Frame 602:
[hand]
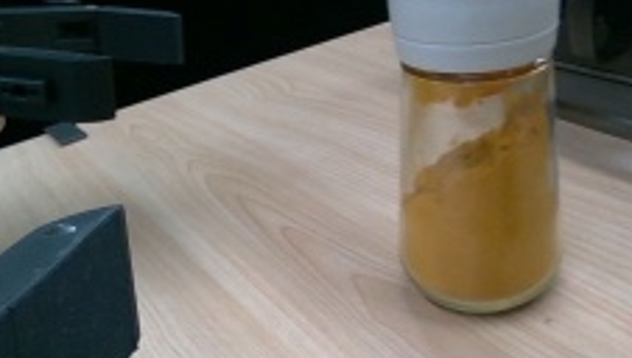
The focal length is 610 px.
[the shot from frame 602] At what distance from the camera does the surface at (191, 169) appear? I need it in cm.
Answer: 37.8 cm.
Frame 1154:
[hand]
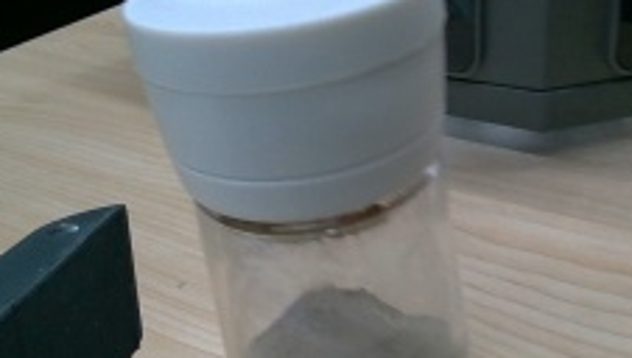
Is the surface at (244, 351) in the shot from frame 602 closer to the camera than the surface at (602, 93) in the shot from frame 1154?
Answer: Yes.
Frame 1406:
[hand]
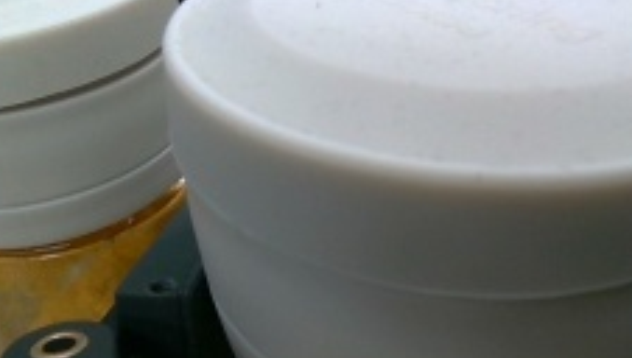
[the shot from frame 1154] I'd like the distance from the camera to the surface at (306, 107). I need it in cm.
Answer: 10.3 cm.
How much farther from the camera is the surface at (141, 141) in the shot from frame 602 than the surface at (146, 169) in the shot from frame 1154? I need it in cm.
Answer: 8.5 cm.
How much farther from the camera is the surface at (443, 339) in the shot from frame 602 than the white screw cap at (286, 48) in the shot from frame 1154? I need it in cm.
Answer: 11.1 cm.
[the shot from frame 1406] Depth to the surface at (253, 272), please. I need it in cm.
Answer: 6.1 cm.
